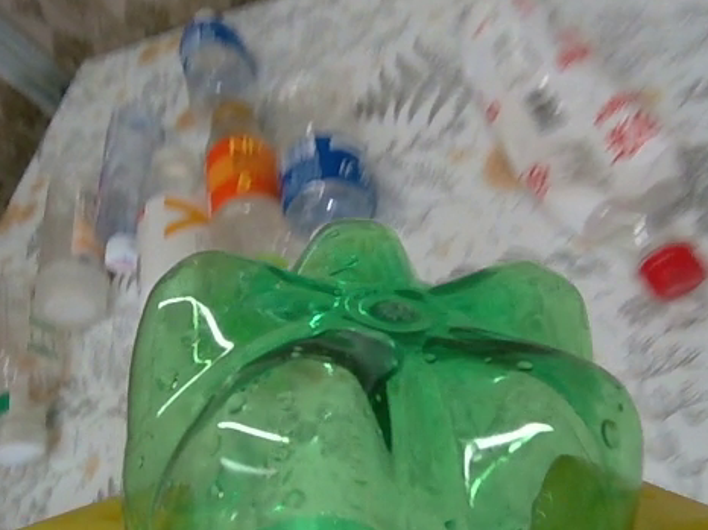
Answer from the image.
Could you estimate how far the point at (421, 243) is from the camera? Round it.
0.40 meters
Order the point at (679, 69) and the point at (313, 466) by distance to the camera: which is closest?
the point at (313, 466)
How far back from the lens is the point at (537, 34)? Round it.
0.38 meters
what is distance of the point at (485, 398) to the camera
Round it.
0.07 meters
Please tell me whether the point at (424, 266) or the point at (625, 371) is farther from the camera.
the point at (424, 266)
